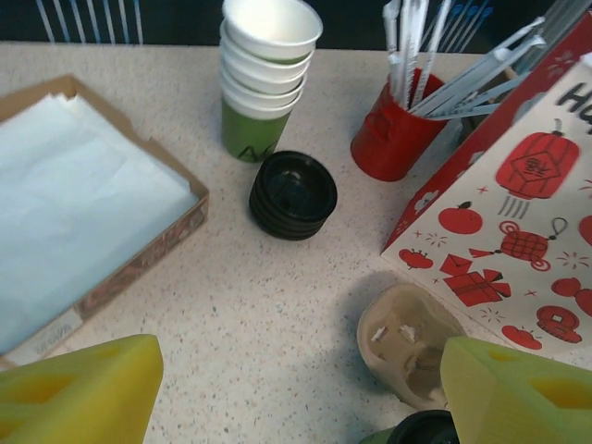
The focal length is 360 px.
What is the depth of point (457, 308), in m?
0.420
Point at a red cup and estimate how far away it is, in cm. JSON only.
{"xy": [393, 138], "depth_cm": 42.8}
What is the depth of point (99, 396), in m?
0.067
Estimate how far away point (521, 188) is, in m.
0.288
